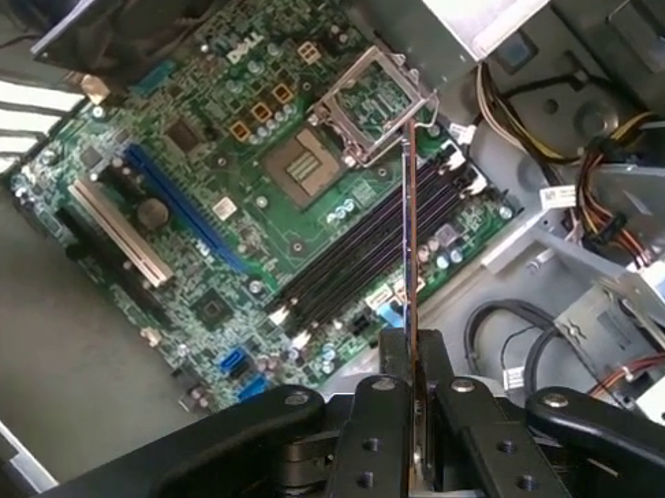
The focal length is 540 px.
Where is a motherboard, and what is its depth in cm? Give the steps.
Pixel: (225, 198)
Edges: (124, 311), (412, 75)
Size in the image = sqrt((412 - 124)^2 + (311 - 75)^2) = 372 px
Real size ≈ 24.7 cm
Depth = focal length * real size / size in the image = 540 * 24.7 / 372 = 35.9 cm
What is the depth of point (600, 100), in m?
0.360
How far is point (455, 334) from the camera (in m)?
0.374
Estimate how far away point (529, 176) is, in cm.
36.6
